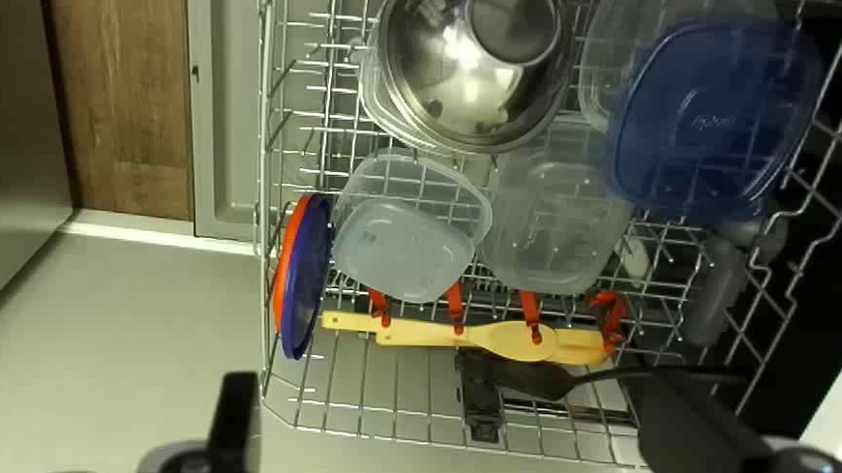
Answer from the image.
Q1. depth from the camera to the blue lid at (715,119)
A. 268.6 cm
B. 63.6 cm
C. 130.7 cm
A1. B

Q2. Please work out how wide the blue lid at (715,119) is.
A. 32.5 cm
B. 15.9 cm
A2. B

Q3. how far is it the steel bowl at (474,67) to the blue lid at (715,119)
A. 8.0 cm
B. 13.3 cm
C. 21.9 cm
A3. C

